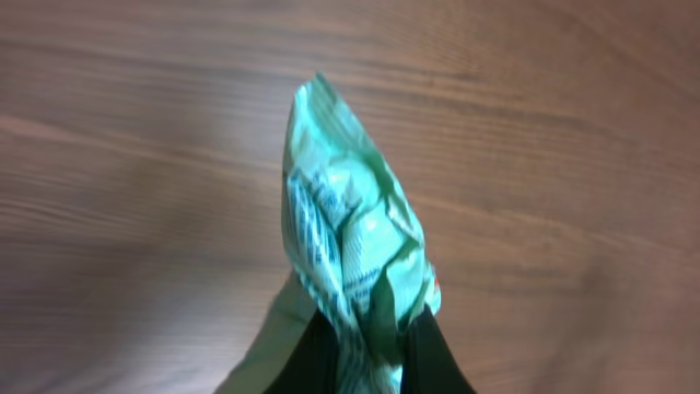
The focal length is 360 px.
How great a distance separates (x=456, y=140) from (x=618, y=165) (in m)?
0.25

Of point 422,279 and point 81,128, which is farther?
point 81,128

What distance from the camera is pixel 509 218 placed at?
37.2 cm

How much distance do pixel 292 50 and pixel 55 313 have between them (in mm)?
242

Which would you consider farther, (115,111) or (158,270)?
(158,270)

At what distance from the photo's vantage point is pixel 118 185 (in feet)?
0.77

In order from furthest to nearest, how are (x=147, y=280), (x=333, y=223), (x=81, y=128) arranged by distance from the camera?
(x=147, y=280) > (x=81, y=128) > (x=333, y=223)

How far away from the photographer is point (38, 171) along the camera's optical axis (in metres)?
0.22

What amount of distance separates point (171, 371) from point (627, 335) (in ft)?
1.85

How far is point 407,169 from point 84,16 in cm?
25.2

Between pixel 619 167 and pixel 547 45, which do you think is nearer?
pixel 547 45

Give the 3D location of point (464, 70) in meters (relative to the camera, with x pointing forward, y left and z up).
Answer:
(0.329, -0.105, 0.119)

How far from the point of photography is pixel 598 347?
463 mm

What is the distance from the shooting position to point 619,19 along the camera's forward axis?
40.1 centimetres

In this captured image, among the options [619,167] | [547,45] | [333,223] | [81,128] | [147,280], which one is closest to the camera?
[333,223]

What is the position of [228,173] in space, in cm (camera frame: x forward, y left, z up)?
(26.1, 9.1, 1.8)

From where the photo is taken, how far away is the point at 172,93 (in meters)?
0.24

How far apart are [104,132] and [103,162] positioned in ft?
0.06

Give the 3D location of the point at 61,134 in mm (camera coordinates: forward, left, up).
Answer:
(219, 181, 40)

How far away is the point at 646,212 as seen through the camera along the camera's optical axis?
0.47 metres

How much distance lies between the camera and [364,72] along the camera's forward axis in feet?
0.96

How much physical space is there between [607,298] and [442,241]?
285 millimetres

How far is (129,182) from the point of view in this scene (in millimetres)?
237
